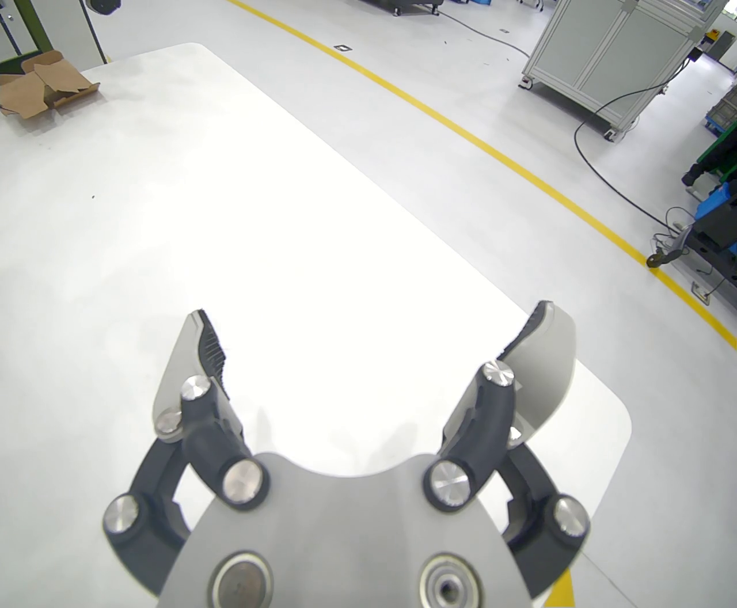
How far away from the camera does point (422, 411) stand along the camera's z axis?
0.260 metres

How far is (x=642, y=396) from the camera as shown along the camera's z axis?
0.987 metres

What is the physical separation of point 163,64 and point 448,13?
4.122 m

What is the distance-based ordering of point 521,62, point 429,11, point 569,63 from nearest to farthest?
point 569,63, point 521,62, point 429,11

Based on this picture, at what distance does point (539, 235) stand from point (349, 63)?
184.5 centimetres

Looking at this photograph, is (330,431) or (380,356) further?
(380,356)

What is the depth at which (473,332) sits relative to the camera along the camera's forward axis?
306 millimetres

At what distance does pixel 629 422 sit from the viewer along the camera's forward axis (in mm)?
277

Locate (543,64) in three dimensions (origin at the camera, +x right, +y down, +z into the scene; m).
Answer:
(1.520, -1.889, 2.085)

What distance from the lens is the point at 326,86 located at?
1.759m

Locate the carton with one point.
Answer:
[40, 85]

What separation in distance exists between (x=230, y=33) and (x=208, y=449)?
2.950 meters

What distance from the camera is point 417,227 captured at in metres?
0.369

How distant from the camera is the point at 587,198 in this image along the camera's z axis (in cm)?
158.4

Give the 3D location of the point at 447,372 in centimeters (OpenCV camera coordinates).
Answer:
(9.0, 8.3, 28.0)

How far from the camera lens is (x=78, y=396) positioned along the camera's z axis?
0.227 m

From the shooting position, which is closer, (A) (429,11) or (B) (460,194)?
(B) (460,194)

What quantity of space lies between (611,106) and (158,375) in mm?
3144
